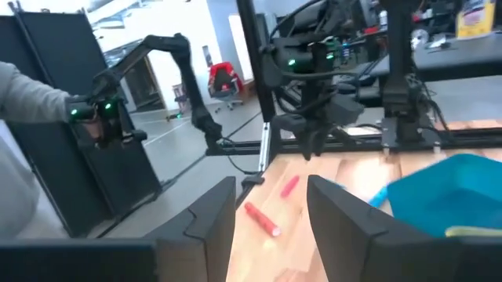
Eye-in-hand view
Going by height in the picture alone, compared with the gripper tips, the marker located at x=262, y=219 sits lower.
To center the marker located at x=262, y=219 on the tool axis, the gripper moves 16 mm right and 266 mm down.
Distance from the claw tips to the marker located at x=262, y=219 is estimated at 421 mm.
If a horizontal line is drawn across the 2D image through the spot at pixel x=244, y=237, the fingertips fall above it.
